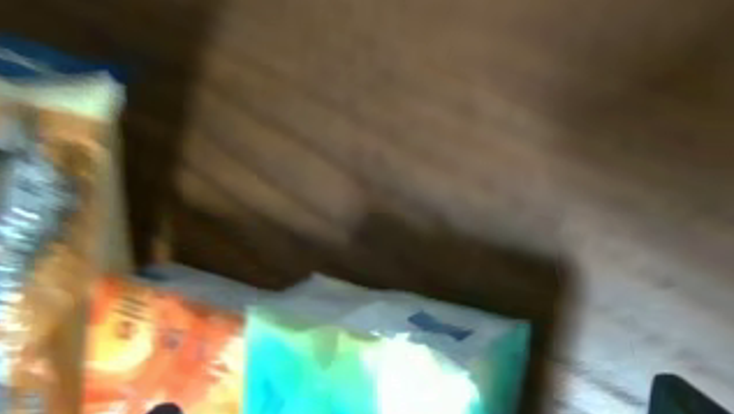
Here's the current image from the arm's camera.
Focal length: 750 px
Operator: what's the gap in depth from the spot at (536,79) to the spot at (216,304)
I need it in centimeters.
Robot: 2.3
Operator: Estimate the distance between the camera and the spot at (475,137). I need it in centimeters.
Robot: 15.1
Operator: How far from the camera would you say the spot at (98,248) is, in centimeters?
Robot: 18.0
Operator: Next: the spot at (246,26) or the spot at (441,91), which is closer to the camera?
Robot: spot at (441,91)
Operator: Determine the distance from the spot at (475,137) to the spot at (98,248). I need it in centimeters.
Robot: 9.3
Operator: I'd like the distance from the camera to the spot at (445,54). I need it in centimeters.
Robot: 15.2
